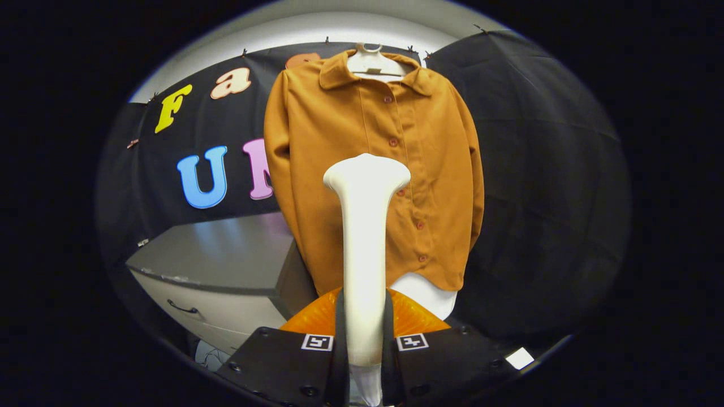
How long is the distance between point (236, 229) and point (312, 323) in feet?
1.365

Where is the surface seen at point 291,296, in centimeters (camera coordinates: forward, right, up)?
(22.8, -10.8, -14.3)

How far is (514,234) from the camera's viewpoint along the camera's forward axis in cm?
54.3

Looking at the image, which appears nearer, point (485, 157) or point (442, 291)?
point (442, 291)

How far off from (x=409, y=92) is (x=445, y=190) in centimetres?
24.5

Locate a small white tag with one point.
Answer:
(519, 359)

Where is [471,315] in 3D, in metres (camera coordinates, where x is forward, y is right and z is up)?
(0.723, 0.577, -0.652)

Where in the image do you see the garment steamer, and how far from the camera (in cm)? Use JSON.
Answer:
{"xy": [365, 226], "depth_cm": 13.3}

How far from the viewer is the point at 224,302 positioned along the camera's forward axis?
0.181 metres

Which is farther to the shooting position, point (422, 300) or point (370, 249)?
point (422, 300)

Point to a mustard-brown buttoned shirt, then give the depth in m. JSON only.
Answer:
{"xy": [332, 124], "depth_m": 0.285}

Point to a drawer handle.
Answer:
(182,308)

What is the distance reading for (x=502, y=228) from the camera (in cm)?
60.2

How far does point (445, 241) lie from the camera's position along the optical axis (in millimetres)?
373

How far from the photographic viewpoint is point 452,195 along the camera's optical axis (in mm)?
354

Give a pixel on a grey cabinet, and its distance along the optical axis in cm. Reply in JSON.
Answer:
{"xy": [226, 260], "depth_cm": 24.4}

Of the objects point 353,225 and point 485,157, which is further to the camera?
point 485,157

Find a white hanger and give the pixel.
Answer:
(375, 64)

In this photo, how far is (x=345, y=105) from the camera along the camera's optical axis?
284 mm

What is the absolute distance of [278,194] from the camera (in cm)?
30.2

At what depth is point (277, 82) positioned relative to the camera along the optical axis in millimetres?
261

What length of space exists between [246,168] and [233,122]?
0.287 m

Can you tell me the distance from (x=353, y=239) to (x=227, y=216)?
923mm
